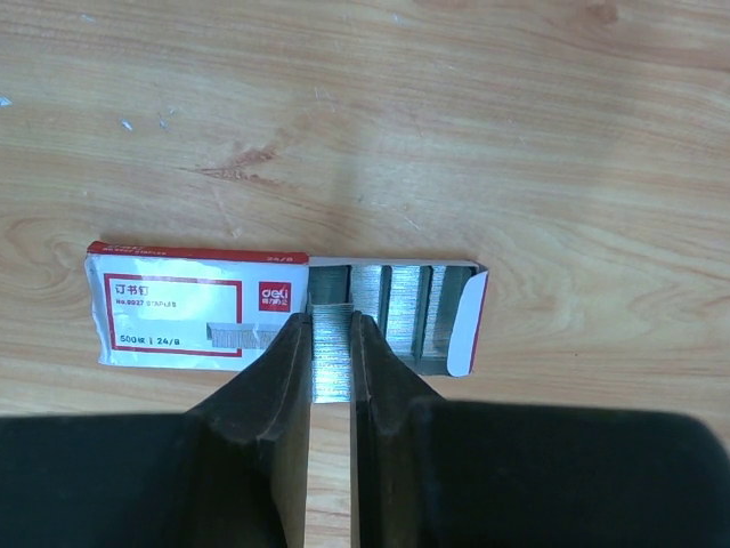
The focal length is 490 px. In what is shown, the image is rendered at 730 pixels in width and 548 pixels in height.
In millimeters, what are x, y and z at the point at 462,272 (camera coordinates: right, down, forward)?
(31, -1, 159)

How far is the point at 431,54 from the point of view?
0.464 feet

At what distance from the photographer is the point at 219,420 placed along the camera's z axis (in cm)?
7.3

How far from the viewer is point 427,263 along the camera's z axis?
159 millimetres

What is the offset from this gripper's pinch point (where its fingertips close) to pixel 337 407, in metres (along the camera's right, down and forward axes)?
(0.001, 0.033, 0.032)

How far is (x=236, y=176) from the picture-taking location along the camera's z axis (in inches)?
5.83

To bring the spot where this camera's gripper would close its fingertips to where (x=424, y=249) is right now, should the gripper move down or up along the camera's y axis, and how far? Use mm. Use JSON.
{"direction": "up", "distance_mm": 25}

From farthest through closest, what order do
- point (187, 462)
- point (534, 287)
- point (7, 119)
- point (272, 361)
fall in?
1. point (534, 287)
2. point (7, 119)
3. point (272, 361)
4. point (187, 462)

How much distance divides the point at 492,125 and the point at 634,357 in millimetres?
102

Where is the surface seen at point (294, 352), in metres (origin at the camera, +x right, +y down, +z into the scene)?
(-0.016, 0.018, 0.112)

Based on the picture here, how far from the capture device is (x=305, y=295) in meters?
0.152

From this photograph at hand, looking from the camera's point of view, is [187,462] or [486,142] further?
[486,142]

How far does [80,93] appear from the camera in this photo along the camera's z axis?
5.32 inches

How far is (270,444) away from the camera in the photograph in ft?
0.187

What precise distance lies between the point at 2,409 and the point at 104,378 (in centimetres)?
4.1

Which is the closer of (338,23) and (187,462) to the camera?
(187,462)

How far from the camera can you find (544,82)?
0.147 meters

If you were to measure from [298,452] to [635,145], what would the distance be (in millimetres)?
137

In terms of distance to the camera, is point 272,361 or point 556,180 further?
point 556,180

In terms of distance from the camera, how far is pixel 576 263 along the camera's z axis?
169mm

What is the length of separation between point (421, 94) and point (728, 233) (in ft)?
0.373

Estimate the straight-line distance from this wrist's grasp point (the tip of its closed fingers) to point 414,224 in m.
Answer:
0.044

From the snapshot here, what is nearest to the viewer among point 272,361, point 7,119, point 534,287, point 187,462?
point 187,462

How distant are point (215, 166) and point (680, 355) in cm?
17.7

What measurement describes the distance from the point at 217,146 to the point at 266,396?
3.49 inches

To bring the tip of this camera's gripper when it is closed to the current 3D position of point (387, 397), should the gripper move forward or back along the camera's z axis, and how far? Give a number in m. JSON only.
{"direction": "back", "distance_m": 0.063}

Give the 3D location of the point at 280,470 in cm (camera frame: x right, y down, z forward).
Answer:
(-1.1, 2.6, 6.3)
